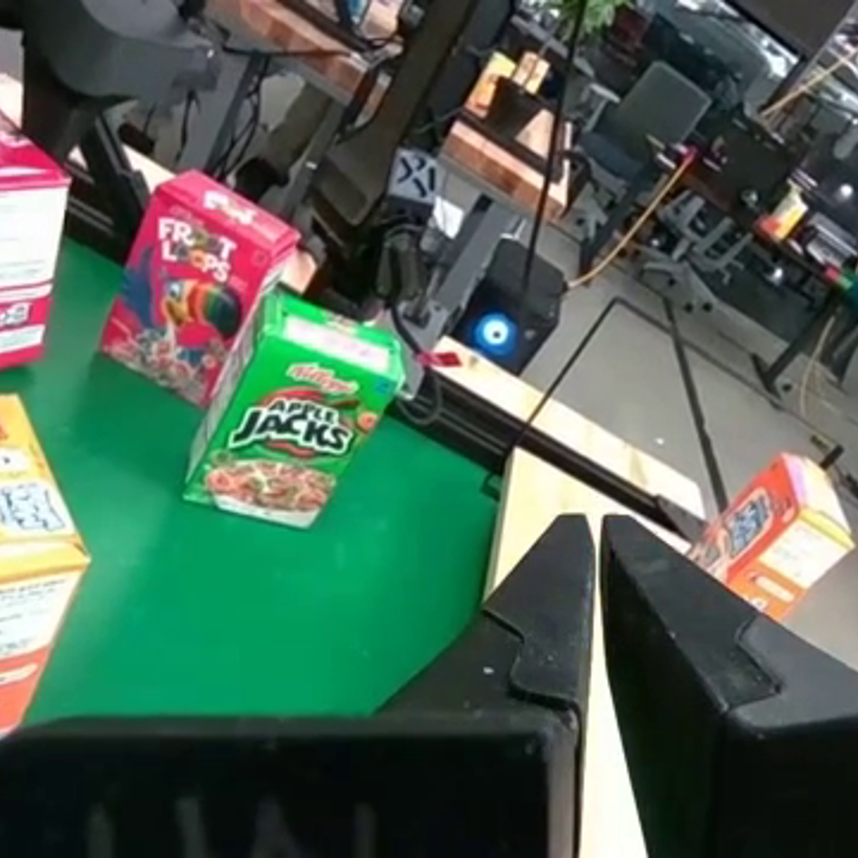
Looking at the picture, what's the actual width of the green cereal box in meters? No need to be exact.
~0.08 m

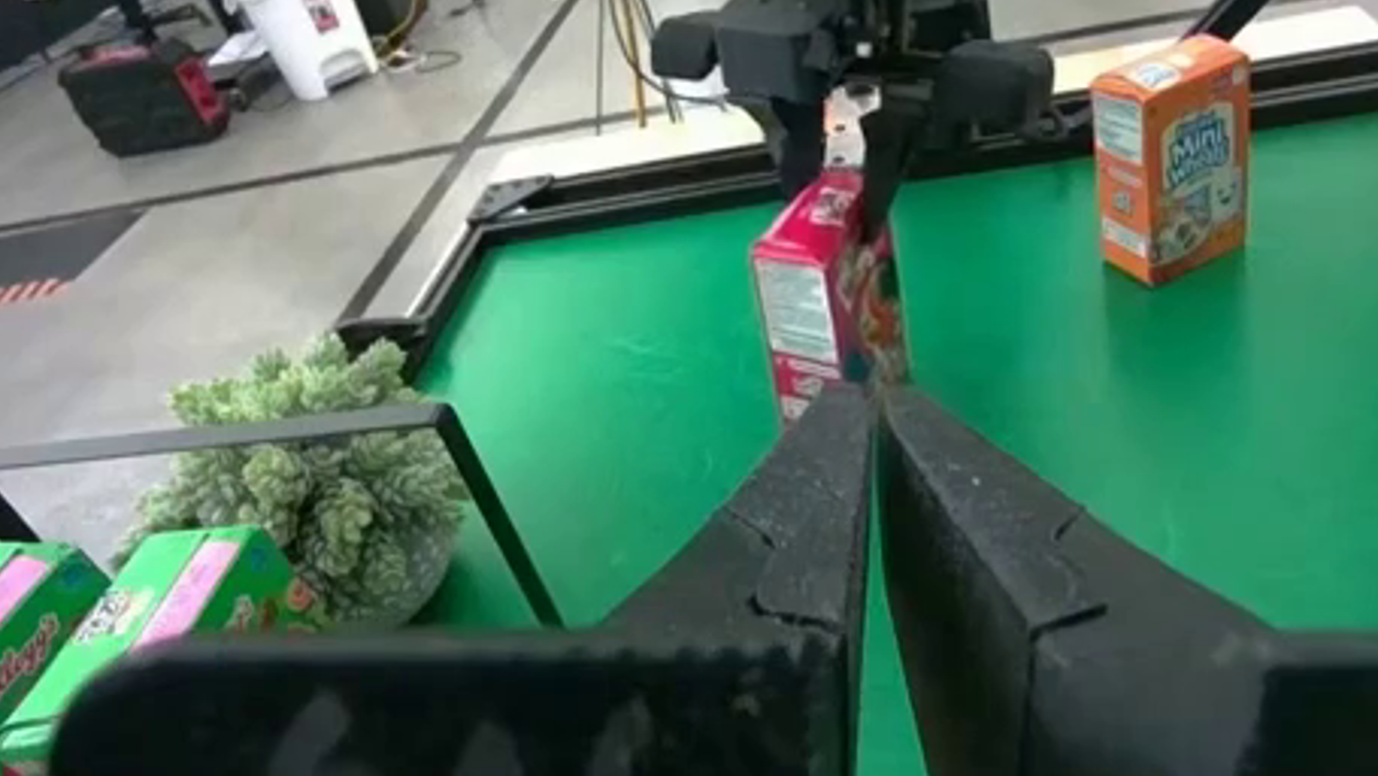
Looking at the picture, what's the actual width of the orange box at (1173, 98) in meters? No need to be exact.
~0.08 m

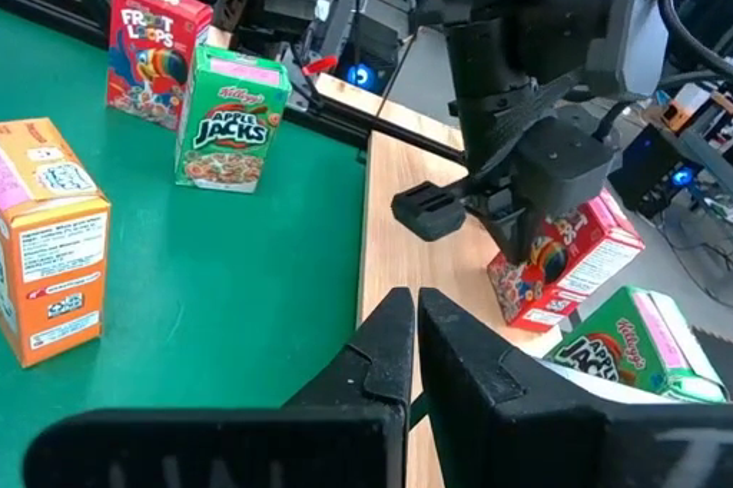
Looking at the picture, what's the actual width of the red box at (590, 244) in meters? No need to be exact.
~0.06 m

